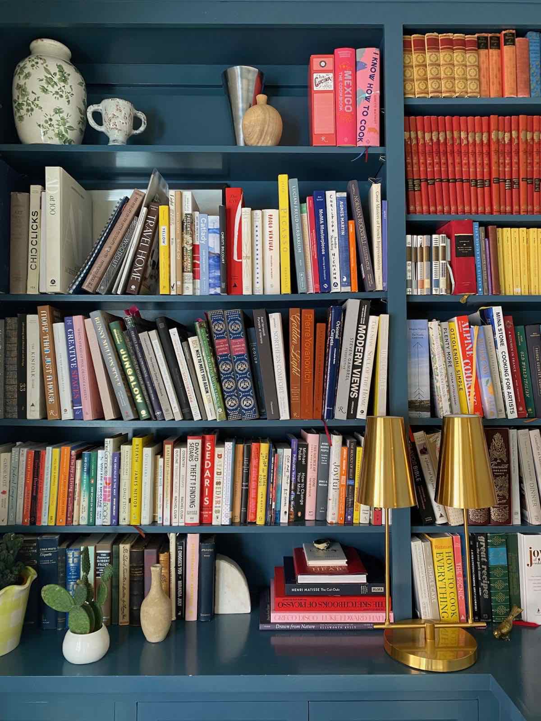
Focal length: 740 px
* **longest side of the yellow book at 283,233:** 1 foot.
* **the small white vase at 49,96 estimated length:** 1 foot.
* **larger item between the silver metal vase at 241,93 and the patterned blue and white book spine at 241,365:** The patterned blue and white book spine.
